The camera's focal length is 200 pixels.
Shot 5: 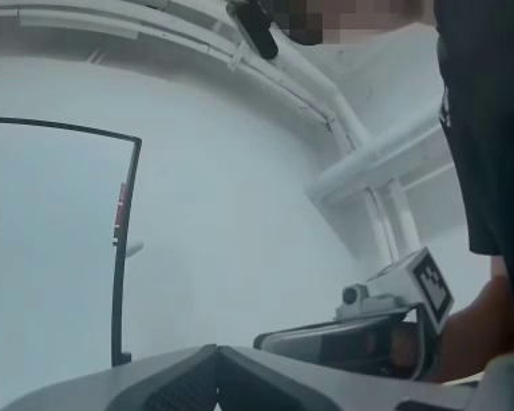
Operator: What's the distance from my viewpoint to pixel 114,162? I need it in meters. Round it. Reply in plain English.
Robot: I'd say 0.5 metres.
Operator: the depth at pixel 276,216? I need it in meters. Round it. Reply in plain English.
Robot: Maybe 1.2 metres.
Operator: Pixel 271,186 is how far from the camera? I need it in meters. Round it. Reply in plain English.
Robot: I'd estimate 1.3 metres.
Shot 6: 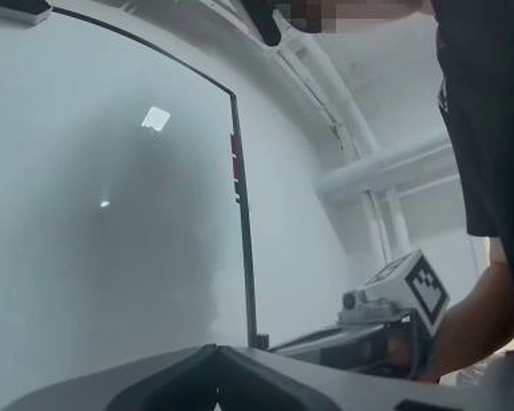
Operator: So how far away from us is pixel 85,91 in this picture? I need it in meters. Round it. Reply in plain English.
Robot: 0.2 metres, roughly.
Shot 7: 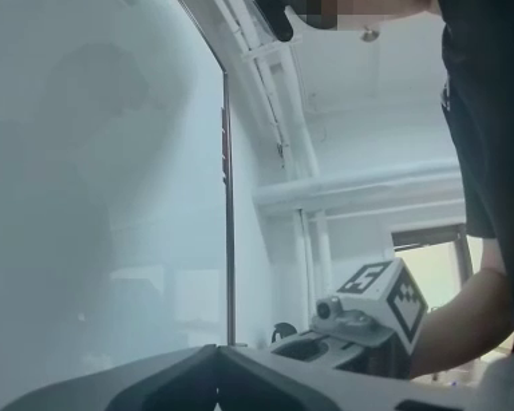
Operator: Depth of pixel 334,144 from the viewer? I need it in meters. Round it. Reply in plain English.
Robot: Roughly 2.0 metres.
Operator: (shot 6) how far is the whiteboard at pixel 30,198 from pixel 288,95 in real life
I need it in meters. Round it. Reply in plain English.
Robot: About 2.3 metres, straight-line.
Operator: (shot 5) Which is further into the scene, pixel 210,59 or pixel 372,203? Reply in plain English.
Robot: Pixel 210,59 is farther.
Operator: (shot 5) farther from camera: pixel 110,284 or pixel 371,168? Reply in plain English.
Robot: Pixel 371,168 lies farther out.
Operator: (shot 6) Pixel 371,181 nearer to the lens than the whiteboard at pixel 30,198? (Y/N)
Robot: N
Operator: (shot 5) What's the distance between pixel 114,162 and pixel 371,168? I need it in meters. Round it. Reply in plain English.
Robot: Close to 1.3 metres.
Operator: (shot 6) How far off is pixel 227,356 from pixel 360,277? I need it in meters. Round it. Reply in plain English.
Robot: Just about 1.9 metres.
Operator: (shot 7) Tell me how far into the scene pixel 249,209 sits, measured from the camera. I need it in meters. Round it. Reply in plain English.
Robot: I'd say 1.6 metres.
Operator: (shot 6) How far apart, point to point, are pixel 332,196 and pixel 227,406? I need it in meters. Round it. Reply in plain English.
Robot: I get 1.8 metres.
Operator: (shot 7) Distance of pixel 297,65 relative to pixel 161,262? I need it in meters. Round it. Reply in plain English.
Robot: About 2.2 metres apart.
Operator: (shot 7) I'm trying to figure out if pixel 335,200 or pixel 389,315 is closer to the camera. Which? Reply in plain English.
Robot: Should be pixel 389,315.
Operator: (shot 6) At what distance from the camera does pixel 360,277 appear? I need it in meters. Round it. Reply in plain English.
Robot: About 1.7 metres from the camera.
